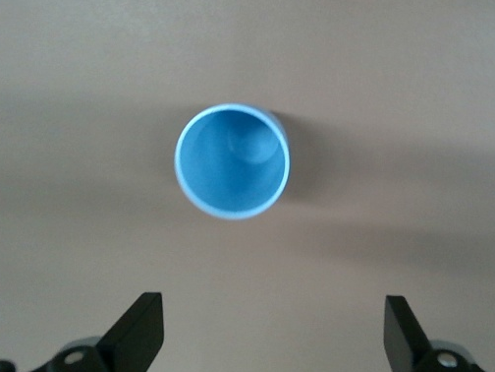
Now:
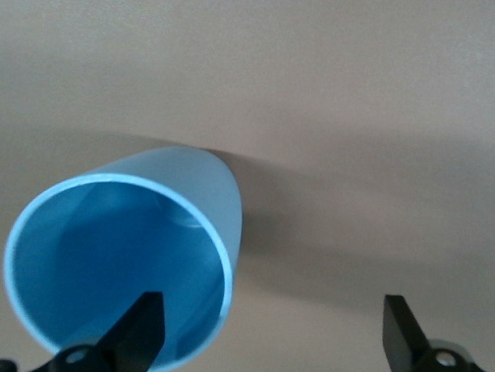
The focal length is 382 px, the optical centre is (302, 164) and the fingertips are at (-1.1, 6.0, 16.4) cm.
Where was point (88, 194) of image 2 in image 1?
[203, 131]
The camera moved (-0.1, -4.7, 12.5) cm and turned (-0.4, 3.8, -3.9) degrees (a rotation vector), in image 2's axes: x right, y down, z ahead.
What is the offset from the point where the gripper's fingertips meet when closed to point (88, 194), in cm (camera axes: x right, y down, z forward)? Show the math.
Same point in image 1: (203, 131)
Lens distortion: small
With the camera's turn undone = (203, 131) rotated by (0.4, -3.8, 3.9) degrees = (178, 120)
Disparity in x = 178 - 88 = 90 px
Pixels from centre = 178 - 302 = -124 px
Depth = (focal length · move right - pixels from centre · move ahead) / disparity = (382 · (-0.1) - (-124) · 12.5) / 90 = (-38.2 - (-1550)) / 90 = 1511.8 / 90 = 16.8 cm
Right of the camera = (x - centre x) · depth / focal length = (88 - 302) · 16.8 / 382 = -9.4 cm
Down from the camera = (y - centre y) · depth / focal length = (194 - 164) · 16.8 / 382 = 1.3 cm
Offset = (right, down, depth) - fingertips = (-9.4, 1.3, 16.8) - (-1.1, 6.0, 16.4) = (-8.3, -4.7, 0.4) cm
Between the fingers? no
